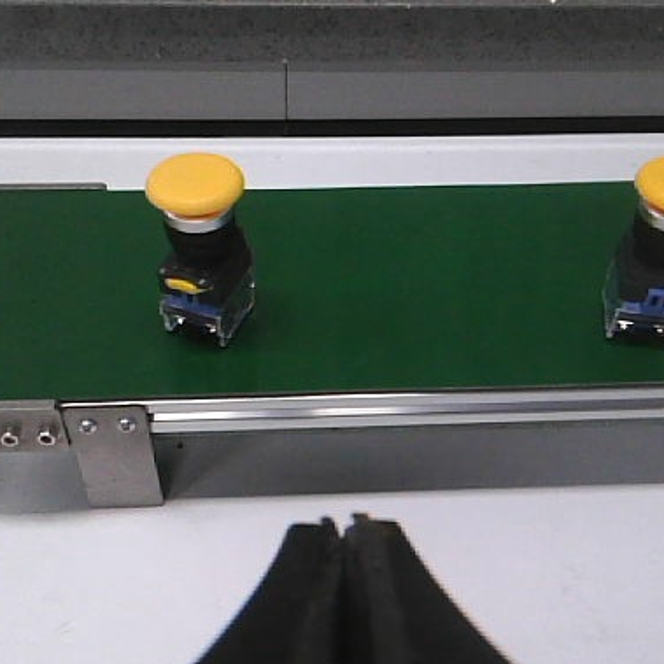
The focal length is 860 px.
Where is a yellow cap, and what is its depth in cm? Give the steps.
Position in the image: (193, 184)
Edges: (146, 184), (244, 184)
Span in pixels = 244 - 146 = 98 px
Real span ≈ 3.8 cm
Distance = focal length · real span / span in pixels = 860 · 3.8 / 98 = 33.3 cm
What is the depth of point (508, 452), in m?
0.43
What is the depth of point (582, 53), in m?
0.59
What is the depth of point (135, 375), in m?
0.36
